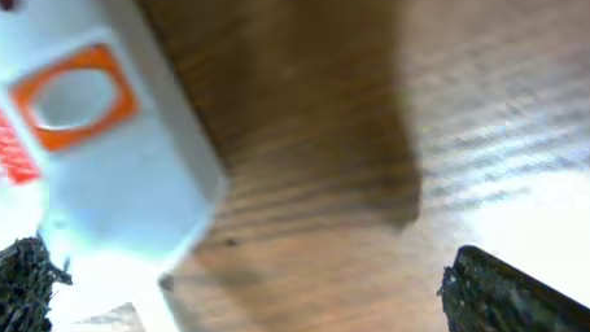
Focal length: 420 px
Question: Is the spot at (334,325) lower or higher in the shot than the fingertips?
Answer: Lower

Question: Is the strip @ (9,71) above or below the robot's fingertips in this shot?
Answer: Above

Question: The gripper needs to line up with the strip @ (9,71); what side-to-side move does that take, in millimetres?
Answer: Left: 47 millimetres

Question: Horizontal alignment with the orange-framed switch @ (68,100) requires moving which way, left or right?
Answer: Left

